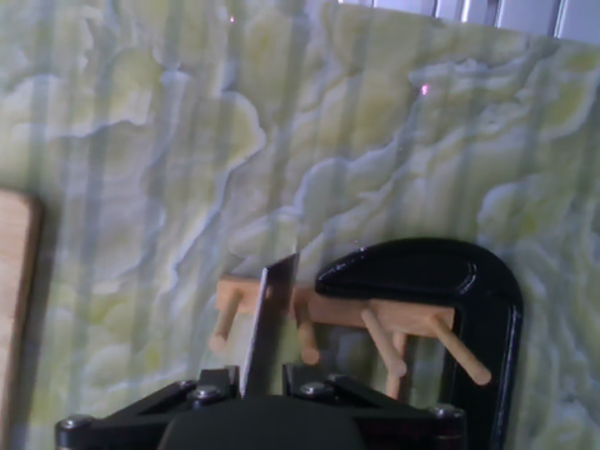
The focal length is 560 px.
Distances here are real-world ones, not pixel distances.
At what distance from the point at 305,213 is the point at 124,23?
168 mm

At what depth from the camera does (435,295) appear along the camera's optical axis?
0.37 m

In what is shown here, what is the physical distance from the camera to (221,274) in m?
0.38

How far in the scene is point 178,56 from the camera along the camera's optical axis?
1.173ft

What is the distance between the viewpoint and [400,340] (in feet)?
1.24

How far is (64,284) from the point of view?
37.6 centimetres

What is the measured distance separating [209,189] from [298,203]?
60 mm

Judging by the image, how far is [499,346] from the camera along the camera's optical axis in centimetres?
38.3

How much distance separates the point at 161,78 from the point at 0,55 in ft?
0.34

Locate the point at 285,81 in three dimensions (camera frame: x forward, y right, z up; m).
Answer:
(0.363, -0.009, 0.092)

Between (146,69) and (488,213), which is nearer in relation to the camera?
(146,69)

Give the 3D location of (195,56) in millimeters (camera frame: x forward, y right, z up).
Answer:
(358, -67, 108)

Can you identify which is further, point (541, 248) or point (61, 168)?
point (541, 248)

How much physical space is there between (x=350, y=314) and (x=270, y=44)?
0.18 metres

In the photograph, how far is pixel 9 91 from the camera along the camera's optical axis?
356mm

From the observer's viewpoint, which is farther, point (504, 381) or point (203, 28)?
point (504, 381)

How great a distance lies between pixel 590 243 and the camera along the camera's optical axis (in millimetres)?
390

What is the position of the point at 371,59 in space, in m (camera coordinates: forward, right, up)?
(0.364, 0.046, 0.106)

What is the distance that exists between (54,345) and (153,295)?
77 millimetres

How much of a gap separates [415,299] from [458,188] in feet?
0.26

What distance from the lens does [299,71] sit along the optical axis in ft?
1.19
